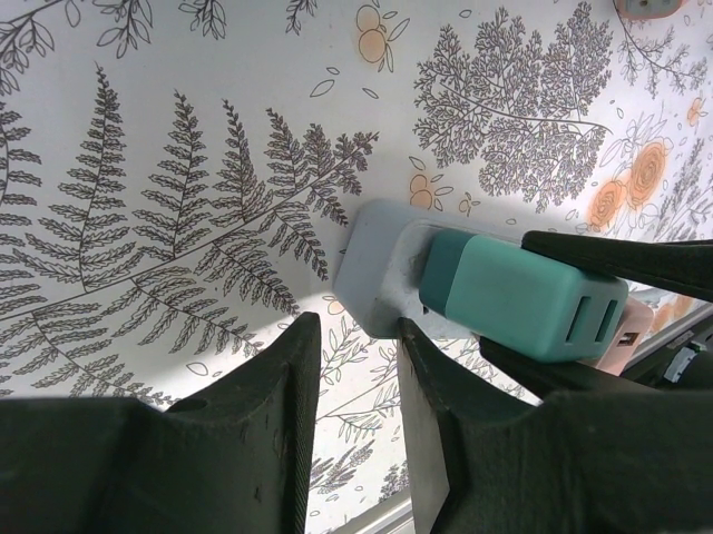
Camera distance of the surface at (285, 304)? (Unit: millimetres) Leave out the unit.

155

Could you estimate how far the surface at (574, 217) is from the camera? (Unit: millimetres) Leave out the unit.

236

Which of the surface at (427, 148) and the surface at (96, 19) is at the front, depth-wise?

surface at (96, 19)

